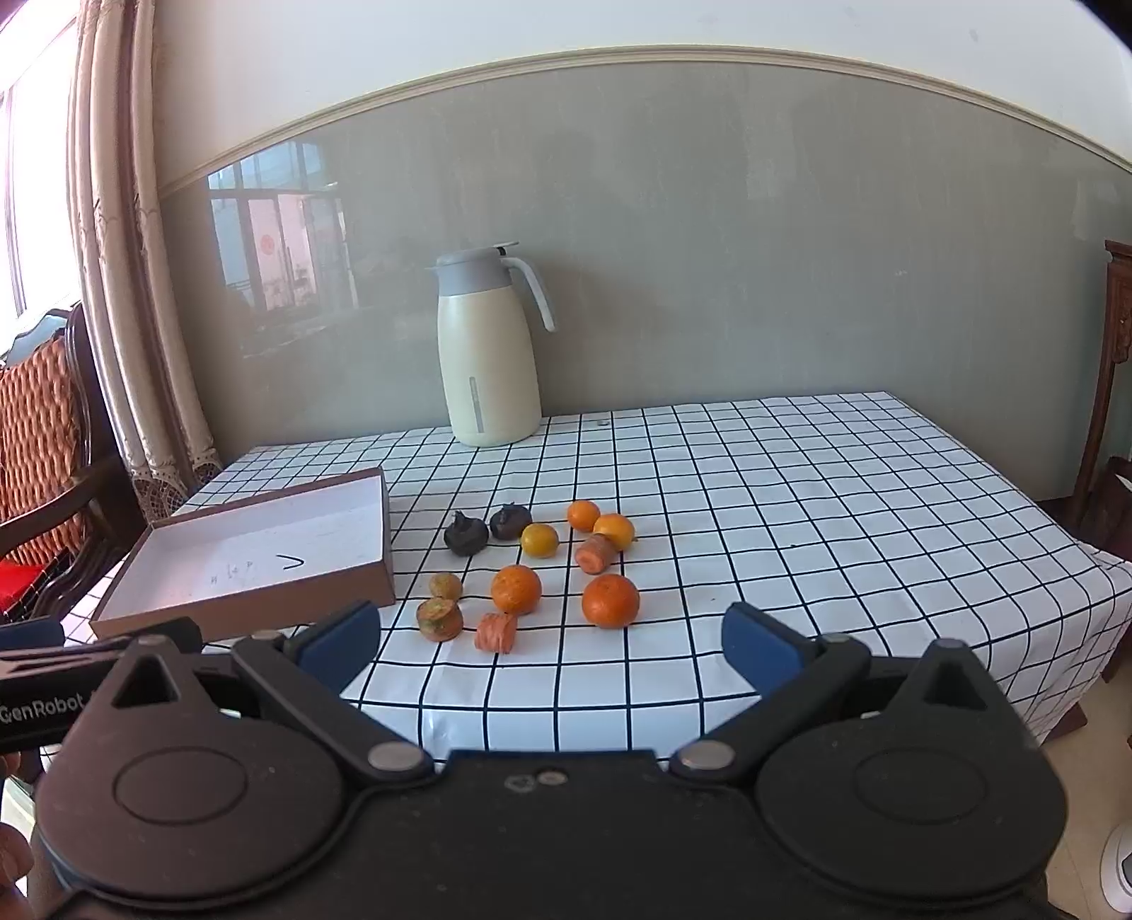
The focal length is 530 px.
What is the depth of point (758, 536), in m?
0.459
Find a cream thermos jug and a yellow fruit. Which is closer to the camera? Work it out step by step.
Cream thermos jug: at (481, 324), depth ≈ 65.5 cm
Yellow fruit: at (540, 538), depth ≈ 46.4 cm
Compare the depths: 46.4 < 65.5
Answer: yellow fruit
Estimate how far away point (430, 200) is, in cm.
69.1
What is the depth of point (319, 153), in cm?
66.0
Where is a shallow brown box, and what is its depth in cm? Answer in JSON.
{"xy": [226, 567], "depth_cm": 49.9}
